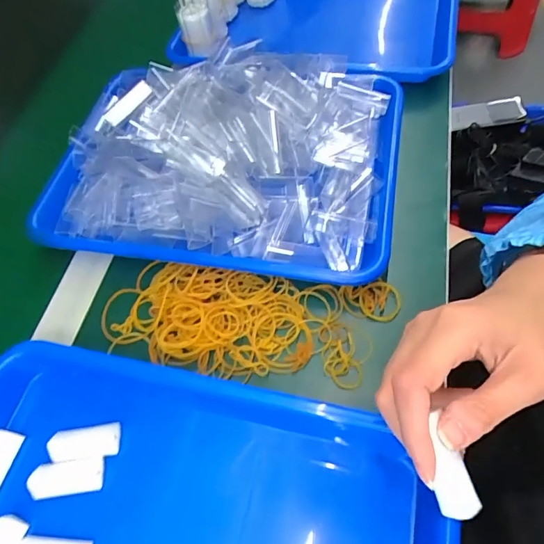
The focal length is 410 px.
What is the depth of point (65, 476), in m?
0.27
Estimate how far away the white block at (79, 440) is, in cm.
29.2
